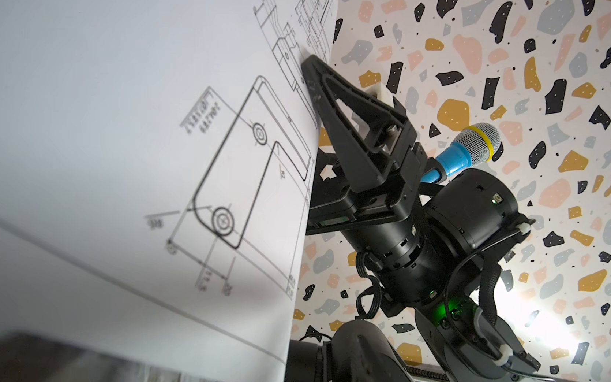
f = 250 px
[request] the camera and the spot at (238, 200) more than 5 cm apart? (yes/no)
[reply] yes
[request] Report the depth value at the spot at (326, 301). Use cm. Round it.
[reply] 55
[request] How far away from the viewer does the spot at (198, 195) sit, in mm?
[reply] 66
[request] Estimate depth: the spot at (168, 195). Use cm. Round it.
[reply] 6
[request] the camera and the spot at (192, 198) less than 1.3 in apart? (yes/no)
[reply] no
